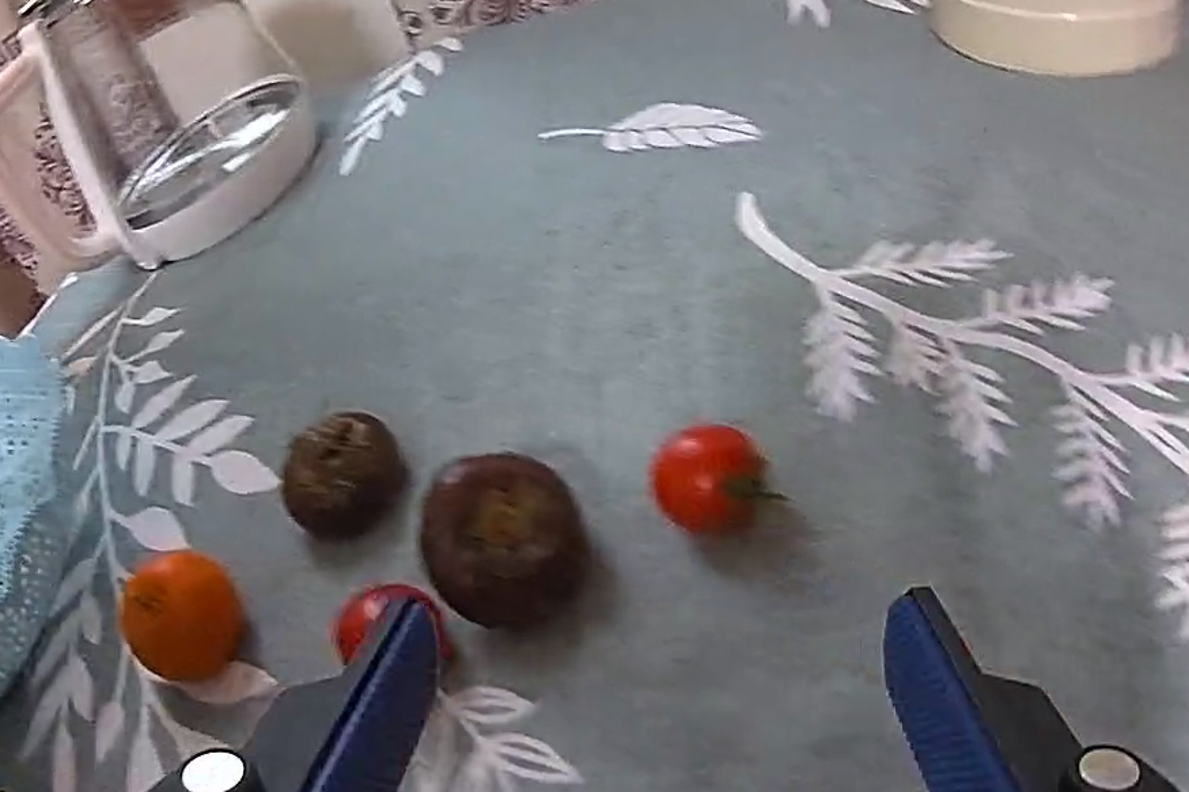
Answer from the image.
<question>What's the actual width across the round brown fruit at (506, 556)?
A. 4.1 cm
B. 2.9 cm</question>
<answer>A. 4.1 cm</answer>
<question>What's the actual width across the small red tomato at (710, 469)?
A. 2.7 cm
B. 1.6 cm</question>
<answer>A. 2.7 cm</answer>
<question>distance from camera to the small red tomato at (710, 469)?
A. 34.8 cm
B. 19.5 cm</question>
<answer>B. 19.5 cm</answer>
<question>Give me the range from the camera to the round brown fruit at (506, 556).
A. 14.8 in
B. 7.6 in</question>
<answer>B. 7.6 in</answer>
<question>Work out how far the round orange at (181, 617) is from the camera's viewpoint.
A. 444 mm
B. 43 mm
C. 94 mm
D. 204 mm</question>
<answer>D. 204 mm</answer>
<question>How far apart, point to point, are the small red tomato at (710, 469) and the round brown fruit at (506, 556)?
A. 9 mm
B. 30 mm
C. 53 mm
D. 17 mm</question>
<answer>C. 53 mm</answer>
